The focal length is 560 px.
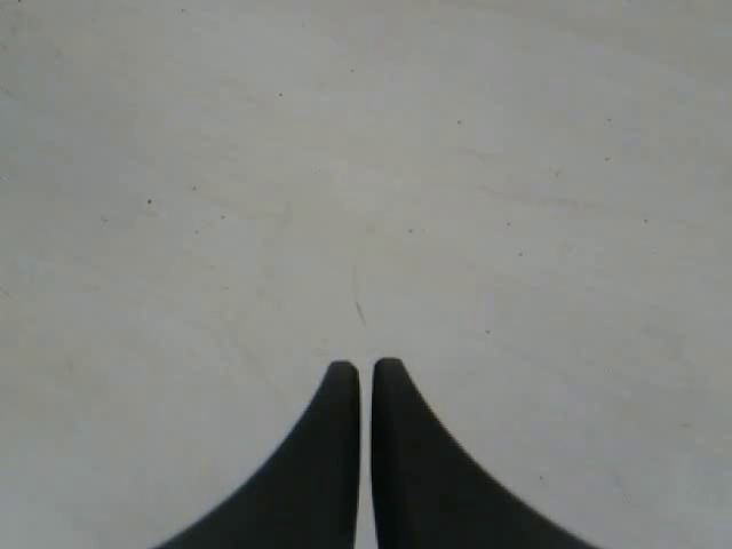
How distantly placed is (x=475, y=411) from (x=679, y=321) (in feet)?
0.21

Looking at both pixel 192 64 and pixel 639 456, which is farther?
pixel 192 64

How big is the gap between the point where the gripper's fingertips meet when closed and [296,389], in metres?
0.08

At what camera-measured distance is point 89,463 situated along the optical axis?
0.22 meters

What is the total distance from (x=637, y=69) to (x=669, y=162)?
31 millimetres

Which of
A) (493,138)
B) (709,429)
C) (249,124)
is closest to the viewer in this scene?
(709,429)

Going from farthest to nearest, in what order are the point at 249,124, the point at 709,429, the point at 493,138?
the point at 249,124 → the point at 493,138 → the point at 709,429

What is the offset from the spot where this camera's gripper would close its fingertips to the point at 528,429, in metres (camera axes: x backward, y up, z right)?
(-0.047, -0.021, 0.049)

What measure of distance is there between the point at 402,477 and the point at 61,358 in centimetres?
20.3

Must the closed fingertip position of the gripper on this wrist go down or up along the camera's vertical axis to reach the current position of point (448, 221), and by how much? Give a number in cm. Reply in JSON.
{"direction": "up", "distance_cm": 4.1}

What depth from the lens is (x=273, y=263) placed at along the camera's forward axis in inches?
8.05

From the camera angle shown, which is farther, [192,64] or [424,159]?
[192,64]

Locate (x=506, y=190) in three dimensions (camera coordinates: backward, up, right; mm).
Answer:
(-180, 19, 45)

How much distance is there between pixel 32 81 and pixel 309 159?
0.487ft

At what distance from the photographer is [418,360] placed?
18.2 cm

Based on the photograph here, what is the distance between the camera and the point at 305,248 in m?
0.20

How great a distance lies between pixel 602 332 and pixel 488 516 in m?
0.11

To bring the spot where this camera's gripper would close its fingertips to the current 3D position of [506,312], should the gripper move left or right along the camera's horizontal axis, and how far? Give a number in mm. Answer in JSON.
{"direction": "right", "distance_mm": 44}

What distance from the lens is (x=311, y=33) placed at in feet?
0.70

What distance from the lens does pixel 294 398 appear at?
194 mm

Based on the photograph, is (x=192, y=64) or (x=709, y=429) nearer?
(x=709, y=429)

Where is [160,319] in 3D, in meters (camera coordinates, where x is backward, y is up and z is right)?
(-0.218, -0.027, -0.078)

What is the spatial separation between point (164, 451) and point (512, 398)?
12.7cm

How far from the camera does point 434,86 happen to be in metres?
0.19

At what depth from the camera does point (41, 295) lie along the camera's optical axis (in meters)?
0.24

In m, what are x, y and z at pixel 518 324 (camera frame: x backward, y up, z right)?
(-0.173, -0.023, 0.047)

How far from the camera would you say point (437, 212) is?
7.35 inches
